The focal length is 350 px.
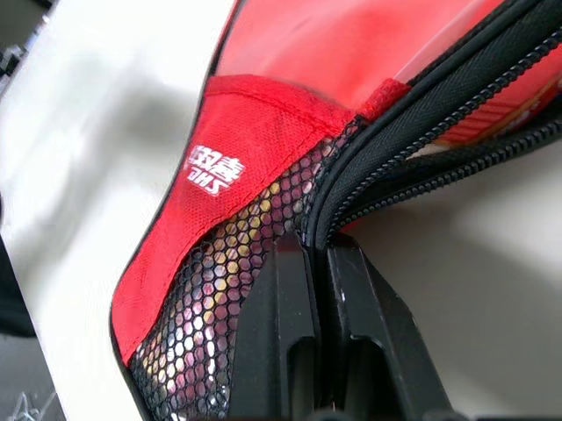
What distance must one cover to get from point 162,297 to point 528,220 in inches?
4.61

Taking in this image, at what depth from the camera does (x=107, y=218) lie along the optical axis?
0.765 ft

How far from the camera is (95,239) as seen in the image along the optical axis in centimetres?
23.4

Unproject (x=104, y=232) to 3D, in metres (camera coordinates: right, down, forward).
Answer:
(-0.118, 0.014, 0.230)

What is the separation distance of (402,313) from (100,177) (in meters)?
0.252

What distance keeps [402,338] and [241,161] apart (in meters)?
0.074

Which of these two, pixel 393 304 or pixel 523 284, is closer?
pixel 393 304

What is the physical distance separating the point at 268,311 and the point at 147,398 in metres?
0.072

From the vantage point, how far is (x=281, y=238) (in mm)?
94

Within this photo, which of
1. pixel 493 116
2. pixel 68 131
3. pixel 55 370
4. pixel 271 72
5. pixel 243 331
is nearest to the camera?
pixel 243 331

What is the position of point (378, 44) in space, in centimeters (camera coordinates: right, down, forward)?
(3.1, -5.2, 10.5)

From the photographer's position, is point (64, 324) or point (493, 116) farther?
point (64, 324)

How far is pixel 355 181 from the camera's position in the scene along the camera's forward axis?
81 mm

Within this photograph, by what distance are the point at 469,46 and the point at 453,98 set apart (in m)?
0.010

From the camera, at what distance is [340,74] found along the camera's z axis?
0.367 feet

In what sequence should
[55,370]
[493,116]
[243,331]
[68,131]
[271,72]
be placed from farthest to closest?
[68,131]
[55,370]
[271,72]
[493,116]
[243,331]

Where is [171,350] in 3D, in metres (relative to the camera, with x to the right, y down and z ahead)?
(-0.034, 0.044, 0.108)

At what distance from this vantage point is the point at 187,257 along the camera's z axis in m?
0.116

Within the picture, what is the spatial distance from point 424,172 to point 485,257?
0.033 m

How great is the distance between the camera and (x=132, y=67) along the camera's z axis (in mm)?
286

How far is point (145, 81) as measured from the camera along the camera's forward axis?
0.265 meters

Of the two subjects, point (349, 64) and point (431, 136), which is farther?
point (349, 64)

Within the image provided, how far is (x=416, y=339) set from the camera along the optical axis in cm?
6.1
